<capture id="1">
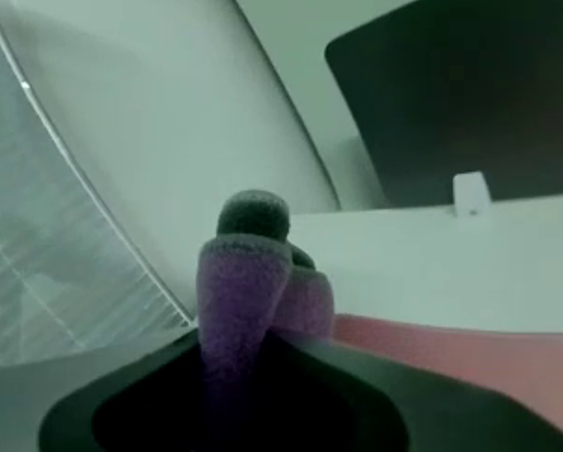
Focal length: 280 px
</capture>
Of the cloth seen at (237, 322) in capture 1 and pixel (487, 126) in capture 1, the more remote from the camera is pixel (487, 126) in capture 1.
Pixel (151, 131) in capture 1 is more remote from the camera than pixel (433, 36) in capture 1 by 177 mm.
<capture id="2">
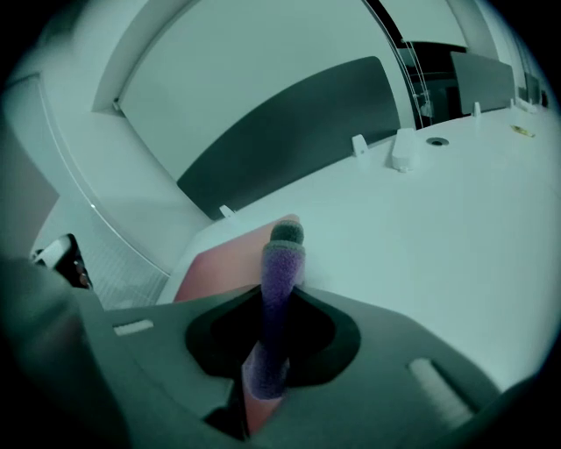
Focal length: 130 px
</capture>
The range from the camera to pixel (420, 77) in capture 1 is 259 mm.
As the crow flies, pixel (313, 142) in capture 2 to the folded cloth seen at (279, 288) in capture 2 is 391 mm.
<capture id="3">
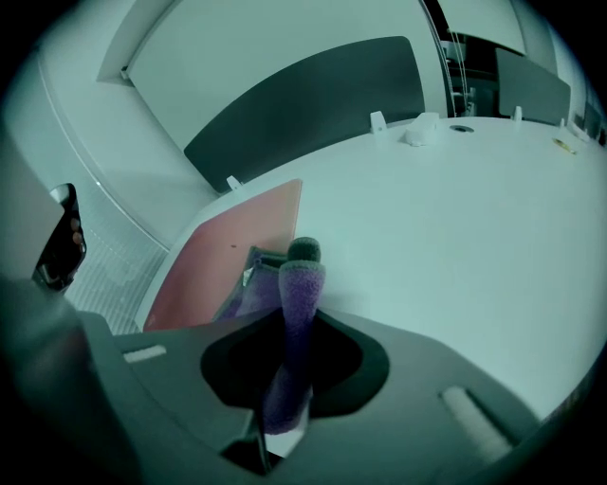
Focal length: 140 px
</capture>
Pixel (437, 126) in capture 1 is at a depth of 285 mm.
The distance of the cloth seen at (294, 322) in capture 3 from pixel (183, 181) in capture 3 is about 933 mm.
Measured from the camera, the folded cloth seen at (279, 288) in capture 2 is 85 mm away.
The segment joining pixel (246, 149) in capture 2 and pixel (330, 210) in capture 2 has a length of 300 mm.
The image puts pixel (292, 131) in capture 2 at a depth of 327 mm.
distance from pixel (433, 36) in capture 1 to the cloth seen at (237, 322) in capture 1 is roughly 297 mm
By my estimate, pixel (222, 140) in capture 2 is 350 mm from the camera.
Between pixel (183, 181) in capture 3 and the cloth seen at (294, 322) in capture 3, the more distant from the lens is pixel (183, 181) in capture 3.
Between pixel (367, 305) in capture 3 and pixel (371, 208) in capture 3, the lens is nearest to pixel (367, 305) in capture 3.
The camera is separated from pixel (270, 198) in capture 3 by 324 mm.
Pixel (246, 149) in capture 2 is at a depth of 368 mm.
